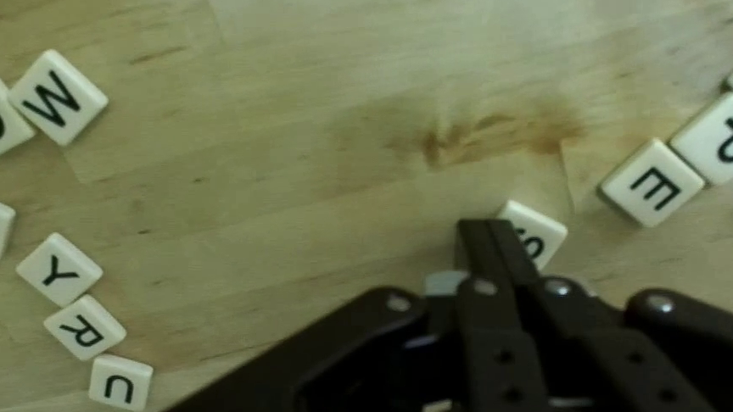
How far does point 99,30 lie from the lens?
6.11 inches

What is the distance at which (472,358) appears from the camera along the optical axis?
0.318ft

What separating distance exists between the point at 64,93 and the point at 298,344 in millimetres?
98

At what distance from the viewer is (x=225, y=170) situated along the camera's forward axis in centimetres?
17.1

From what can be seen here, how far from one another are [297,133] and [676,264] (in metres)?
0.11

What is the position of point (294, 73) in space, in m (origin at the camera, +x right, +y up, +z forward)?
(-0.018, 0.034, 0.157)

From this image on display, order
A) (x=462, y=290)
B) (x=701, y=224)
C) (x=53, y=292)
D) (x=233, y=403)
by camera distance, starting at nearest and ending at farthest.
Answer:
(x=233, y=403) → (x=462, y=290) → (x=701, y=224) → (x=53, y=292)

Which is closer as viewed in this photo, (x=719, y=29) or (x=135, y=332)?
(x=719, y=29)

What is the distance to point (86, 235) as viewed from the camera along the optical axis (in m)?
0.18

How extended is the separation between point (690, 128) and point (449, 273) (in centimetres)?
7.1

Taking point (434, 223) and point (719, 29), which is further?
point (434, 223)

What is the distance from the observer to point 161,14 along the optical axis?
6.00 inches

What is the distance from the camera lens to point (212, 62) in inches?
6.19

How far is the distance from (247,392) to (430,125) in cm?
9.0

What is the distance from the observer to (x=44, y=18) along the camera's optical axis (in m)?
0.15

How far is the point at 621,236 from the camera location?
0.17m

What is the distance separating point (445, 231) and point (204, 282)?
0.07m

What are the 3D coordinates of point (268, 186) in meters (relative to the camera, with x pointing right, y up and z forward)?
(-0.027, 0.005, 0.173)

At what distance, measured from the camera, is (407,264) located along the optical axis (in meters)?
0.18

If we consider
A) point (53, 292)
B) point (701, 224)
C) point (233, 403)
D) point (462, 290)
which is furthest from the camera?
point (53, 292)

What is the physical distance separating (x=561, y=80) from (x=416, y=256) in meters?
0.06

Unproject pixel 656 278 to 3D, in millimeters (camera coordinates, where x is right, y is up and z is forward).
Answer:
(83, -21, 179)
